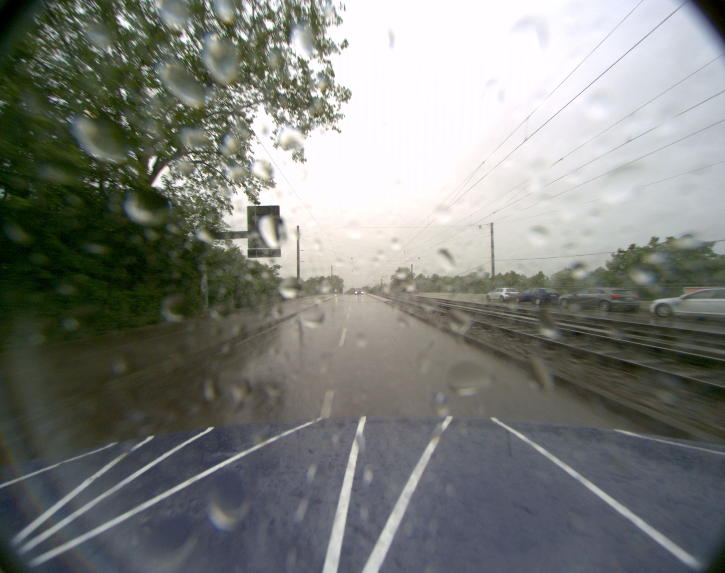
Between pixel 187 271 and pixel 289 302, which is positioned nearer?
pixel 187 271

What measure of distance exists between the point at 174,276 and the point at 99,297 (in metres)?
2.87

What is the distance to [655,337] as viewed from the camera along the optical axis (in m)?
7.19

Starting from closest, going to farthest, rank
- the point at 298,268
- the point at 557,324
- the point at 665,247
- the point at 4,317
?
the point at 4,317, the point at 557,324, the point at 665,247, the point at 298,268

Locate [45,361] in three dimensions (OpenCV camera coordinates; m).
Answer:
(-7.11, 1.61, 5.68)

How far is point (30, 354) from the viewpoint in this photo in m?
6.22

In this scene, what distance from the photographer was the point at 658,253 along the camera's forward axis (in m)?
21.4

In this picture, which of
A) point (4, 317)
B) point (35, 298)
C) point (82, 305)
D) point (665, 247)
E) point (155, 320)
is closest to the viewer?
point (4, 317)

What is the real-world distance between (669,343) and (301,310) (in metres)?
17.0

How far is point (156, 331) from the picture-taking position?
30.5 ft

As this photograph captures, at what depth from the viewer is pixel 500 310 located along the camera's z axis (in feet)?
49.7

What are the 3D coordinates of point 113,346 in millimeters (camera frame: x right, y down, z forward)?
(-7004, 1595, 7115)

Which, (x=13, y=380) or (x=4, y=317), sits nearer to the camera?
(x=13, y=380)

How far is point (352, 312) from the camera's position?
56.8 feet

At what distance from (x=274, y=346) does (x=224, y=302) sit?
35.0ft

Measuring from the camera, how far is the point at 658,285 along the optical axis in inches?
841

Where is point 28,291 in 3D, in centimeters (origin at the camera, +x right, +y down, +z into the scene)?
(-877, 4, 665)

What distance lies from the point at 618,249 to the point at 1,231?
3938cm

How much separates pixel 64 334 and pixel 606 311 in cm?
2429

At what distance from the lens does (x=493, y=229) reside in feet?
132

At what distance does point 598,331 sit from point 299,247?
37.2 metres

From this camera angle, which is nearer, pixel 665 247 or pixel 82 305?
pixel 82 305

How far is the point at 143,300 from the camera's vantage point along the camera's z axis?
9.53 metres
